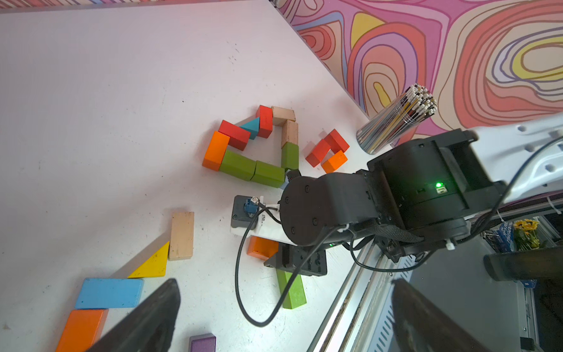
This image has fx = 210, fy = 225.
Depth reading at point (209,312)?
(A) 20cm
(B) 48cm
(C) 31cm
C
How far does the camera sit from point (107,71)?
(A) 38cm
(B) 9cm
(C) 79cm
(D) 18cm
A
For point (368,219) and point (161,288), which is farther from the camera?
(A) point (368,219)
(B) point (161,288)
A
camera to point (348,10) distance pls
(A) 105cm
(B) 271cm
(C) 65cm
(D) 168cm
C
